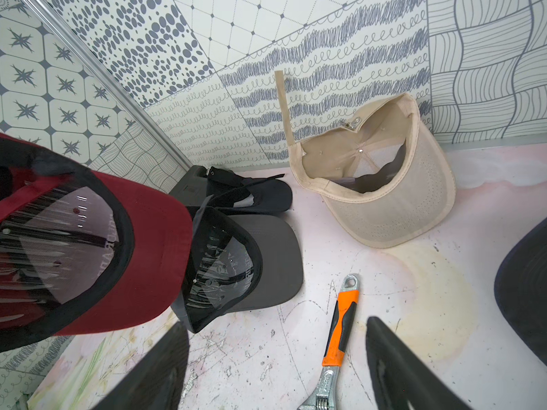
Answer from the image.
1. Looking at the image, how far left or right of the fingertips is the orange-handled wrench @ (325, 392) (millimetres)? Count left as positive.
-62
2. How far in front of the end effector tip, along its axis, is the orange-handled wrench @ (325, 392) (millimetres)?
91
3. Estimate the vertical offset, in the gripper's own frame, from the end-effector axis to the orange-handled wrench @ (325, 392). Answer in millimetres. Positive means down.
232
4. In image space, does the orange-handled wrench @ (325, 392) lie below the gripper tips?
yes
